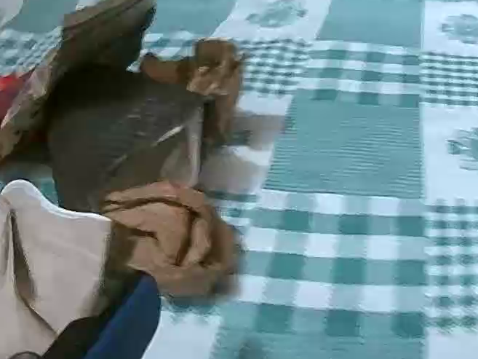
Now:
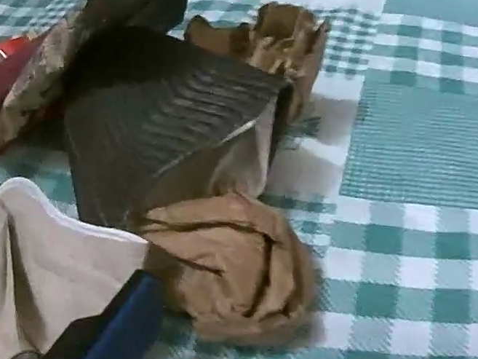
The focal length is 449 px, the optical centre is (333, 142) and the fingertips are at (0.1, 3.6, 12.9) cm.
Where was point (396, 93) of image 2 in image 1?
[319, 107]
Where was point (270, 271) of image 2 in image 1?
[192, 235]
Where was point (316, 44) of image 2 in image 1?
[236, 69]
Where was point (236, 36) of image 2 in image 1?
[181, 68]
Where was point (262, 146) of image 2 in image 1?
[192, 149]
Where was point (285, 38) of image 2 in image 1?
[216, 67]
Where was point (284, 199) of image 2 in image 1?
[216, 192]
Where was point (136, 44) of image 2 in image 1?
[100, 77]
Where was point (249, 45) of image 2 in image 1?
[191, 74]
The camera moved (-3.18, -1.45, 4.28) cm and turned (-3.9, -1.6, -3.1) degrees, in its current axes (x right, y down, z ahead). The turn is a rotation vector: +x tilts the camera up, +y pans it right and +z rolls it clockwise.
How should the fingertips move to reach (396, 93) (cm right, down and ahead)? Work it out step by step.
Same point in image 1: (319, 107)
Lens distortion: small
Without the rotation = (319, 107) rotated by (3.9, 1.6, 3.1) degrees = (334, 76)
Disparity in x = 334 - 396 = -62 px
Pixels from centre = 334 - 333 = 1 px
Depth = (focal length * move right - pixels from centre * move ahead) / disparity = (449 * (-3.18) - 1 * 4.28) / (-62) = (-1427.82 - 4.28) / (-62) = -1432.1 / (-62) = 23.1 cm
Right of the camera = (x - centre x) * depth / focal length = (396 - 333) * 23.1 / 449 = 3.2 cm
Down from the camera = (y - centre y) * depth / focal length = (93 - 142) * 23.1 / 449 = -2.5 cm
From the fingertips = (right, down, depth) - fingertips = (3.2, -2.5, 23.1) - (0.1, 3.6, 12.9) = (3.1, -6.1, 10.2) cm
Would closing now pinch that exact spot? no
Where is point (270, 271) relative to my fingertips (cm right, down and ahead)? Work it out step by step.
Same point in image 1: (192, 235)
Lens distortion: small
Without the rotation = (192, 235) rotated by (3.9, 1.6, 3.1) degrees = (203, 196)
Disparity in y = 196 - 271 = -75 px
Pixels from centre = 196 - 142 = 54 px
Depth = (focal length * move down - pixels from centre * move ahead) / disparity = (449 * (-1.45) - 54 * 4.28) / (-75) = (-651.05 - 231.12) / (-75) = -882.17 / (-75) = 11.8 cm
Right of the camera = (x - centre x) * depth / focal length = (270 - 333) * 11.8 / 449 = -1.7 cm
Down from the camera = (y - centre y) * depth / focal length = (271 - 142) * 11.8 / 449 = 3.4 cm
From the fingertips = (right, down, depth) - fingertips = (-1.7, 3.4, 11.8) - (0.1, 3.6, 12.9) = (-1.8, -0.2, -1.1) cm
Would closing now pinch that exact spot? yes
